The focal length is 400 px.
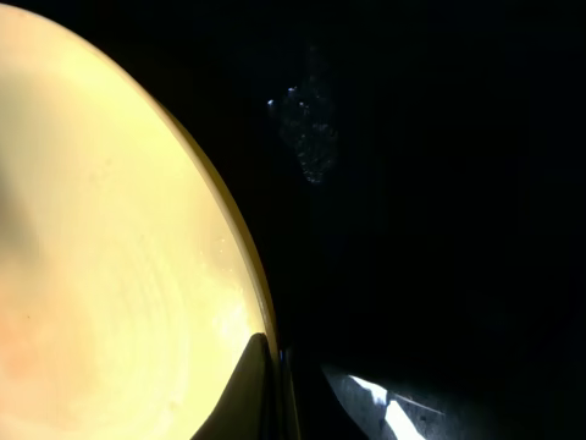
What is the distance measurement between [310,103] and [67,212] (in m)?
0.088

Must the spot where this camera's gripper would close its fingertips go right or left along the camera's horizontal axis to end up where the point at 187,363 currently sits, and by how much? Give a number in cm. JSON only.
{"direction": "left", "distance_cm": 2.6}

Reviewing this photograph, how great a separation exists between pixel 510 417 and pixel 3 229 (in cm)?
16.9

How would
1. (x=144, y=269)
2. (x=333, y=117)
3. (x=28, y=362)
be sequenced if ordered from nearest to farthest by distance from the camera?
(x=333, y=117) < (x=144, y=269) < (x=28, y=362)

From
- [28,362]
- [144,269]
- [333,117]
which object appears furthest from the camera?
[28,362]

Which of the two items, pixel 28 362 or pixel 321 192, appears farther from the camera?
pixel 28 362

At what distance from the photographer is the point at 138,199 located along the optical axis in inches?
4.51

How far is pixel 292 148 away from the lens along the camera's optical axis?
98 millimetres

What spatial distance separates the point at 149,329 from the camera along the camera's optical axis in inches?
4.83

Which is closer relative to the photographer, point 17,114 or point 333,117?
point 333,117

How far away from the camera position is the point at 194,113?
0.107 meters

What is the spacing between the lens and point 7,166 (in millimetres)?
133

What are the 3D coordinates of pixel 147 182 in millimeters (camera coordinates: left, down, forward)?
(43, -11, 112)

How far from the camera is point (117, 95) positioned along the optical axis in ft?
0.364

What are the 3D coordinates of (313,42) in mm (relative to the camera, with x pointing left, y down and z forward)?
(-5, -42, 93)

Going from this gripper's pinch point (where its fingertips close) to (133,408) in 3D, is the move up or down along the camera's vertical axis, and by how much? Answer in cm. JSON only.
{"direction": "down", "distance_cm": 2.9}

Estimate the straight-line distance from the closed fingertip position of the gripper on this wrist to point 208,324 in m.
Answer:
0.027

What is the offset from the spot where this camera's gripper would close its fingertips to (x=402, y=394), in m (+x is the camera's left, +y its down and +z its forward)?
(-0.034, 0.009, 0.007)

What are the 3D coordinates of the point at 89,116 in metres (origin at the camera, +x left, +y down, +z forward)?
(0.062, -0.031, 0.116)

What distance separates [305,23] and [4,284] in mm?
142

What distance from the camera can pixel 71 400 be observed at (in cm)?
14.0

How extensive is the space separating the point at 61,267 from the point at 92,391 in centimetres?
4.6

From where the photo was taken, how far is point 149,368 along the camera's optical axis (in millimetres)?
125

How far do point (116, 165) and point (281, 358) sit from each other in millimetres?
75

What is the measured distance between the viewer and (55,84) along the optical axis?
0.385 ft

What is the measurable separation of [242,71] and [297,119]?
1.9 centimetres

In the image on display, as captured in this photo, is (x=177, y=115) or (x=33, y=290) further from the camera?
(x=33, y=290)
